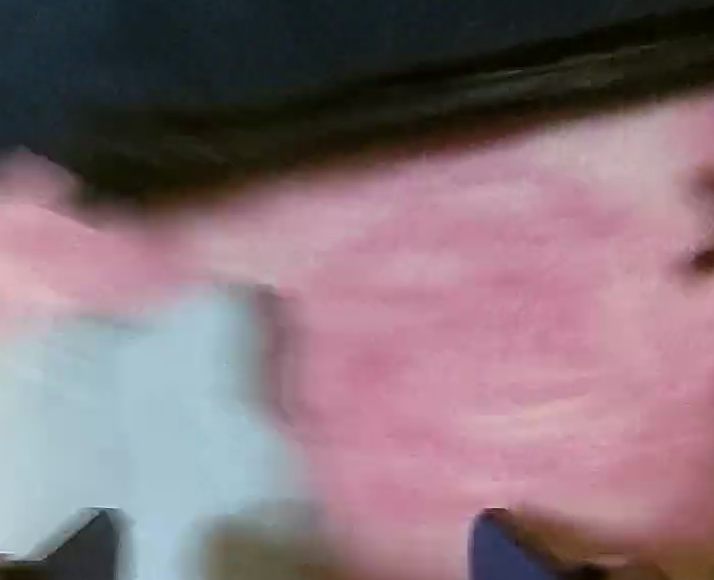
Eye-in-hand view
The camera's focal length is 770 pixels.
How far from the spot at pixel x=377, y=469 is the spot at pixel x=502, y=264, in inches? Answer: 2.1 inches
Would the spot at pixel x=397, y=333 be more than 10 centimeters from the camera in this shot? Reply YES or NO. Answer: YES
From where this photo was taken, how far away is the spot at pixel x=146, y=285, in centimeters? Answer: 20.6 centimeters
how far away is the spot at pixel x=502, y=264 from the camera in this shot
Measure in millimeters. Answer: 170 millimeters
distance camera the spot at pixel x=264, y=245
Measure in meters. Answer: 0.196 meters
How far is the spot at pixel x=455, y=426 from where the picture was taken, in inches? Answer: 6.4 inches
